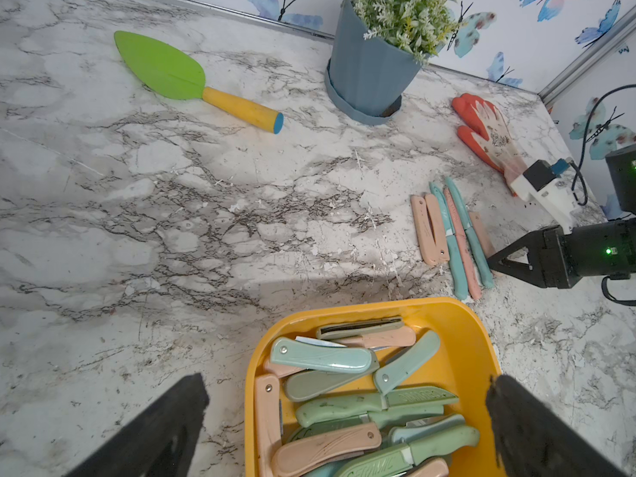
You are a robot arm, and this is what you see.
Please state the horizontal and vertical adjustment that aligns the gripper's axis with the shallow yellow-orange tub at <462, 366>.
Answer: 137mm right, then 195mm down.
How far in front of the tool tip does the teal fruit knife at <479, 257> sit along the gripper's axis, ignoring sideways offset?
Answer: 299mm.
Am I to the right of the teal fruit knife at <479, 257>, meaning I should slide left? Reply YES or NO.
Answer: NO.
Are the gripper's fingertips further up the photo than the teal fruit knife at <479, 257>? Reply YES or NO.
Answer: NO.
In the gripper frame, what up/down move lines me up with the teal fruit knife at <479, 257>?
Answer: 147mm down.
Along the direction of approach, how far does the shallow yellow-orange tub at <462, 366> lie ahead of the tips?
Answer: 162mm.
